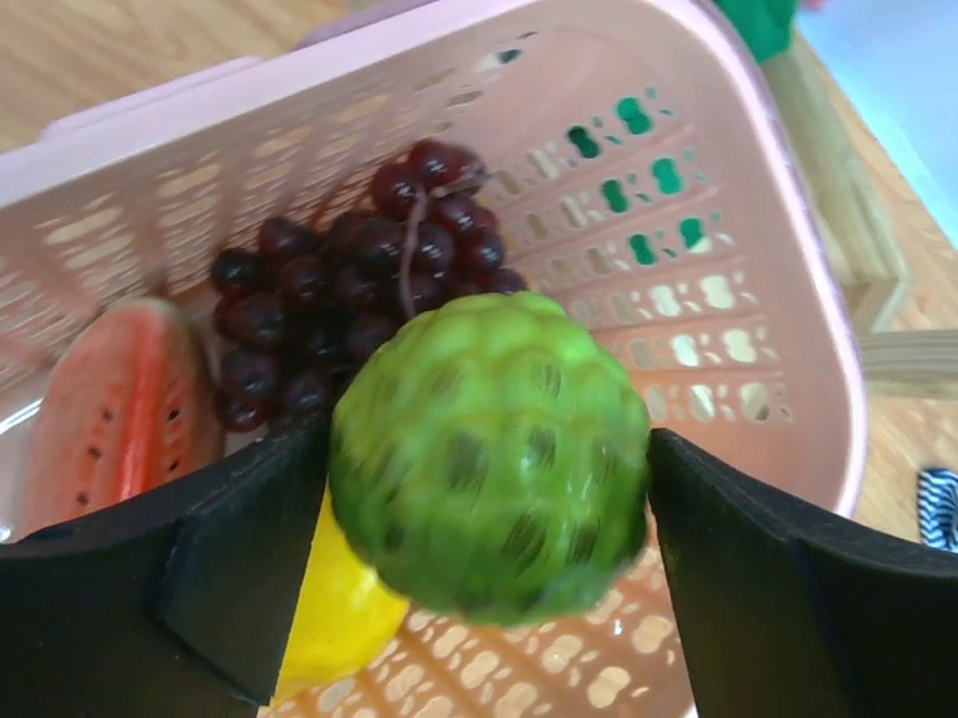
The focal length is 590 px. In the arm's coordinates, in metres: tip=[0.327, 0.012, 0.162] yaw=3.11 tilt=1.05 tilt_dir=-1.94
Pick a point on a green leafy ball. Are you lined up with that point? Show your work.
Green leafy ball: at (490, 477)
Where the gripper would land, going straight down: (485, 437)
Offset right in the picture: about -0.019 m
Offset up in the picture: about -0.006 m
Picture right, in the arm's axes = (cos(yaw), sin(yaw)) = (cos(3.11), sin(3.11)) = (-1.000, 0.032)
Picture up, in the arm's axes = (-sin(yaw), cos(yaw)) = (-0.032, -1.000)
Move = offset right * picture right + offset up * picture up = -0.019 * (-1.000, 0.032) + (-0.006) * (-0.032, -1.000) = (0.019, 0.005) m
Goal = tip + move = (0.327, 0.012) + (0.019, 0.005) = (0.346, 0.017) m
Length of the move = sqrt(0.019^2 + 0.005^2) = 0.01965 m
Lined up (within 0.02 m)? 0.01965 < 0.02, so yes
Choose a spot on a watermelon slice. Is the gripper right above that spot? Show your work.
Watermelon slice: at (127, 422)
Where the gripper would land, going straight down: (485, 437)
Offset right in the picture: about -0.081 m
Offset up in the picture: about 0.001 m
Picture right, in the arm's axes = (cos(yaw), sin(yaw)) = (cos(3.11), sin(3.11)) = (-1.000, 0.032)
Picture up, in the arm's axes = (-sin(yaw), cos(yaw)) = (-0.032, -1.000)
Move = offset right * picture right + offset up * picture up = -0.081 * (-1.000, 0.032) + 0.001 * (-0.032, -1.000) = (0.081, -0.004) m
Goal = tip + move = (0.327, 0.012) + (0.081, -0.004) = (0.408, 0.008) m
Length of the move = sqrt(0.081^2 + (-0.004)^2) = 0.081 m
Lined up (within 0.02 m)? 0.081 >= 0.02, so no
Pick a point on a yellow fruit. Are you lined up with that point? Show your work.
Yellow fruit: at (348, 617)
Where the gripper would land, going straight down: (485, 437)
Offset right in the picture: about -0.018 m
Offset up in the picture: about -0.059 m
Picture right, in the arm's axes = (cos(yaw), sin(yaw)) = (cos(3.11), sin(3.11)) = (-1.000, 0.032)
Picture up, in the arm's axes = (-sin(yaw), cos(yaw)) = (-0.032, -1.000)
Move = offset right * picture right + offset up * picture up = -0.018 * (-1.000, 0.032) + (-0.059) * (-0.032, -1.000) = (0.020, 0.058) m
Goal = tip + move = (0.327, 0.012) + (0.020, 0.058) = (0.347, 0.070) m
Length of the move = sqrt(0.020^2 + 0.058^2) = 0.061 m
Lined up (within 0.02 m)? 0.061 >= 0.02, so no
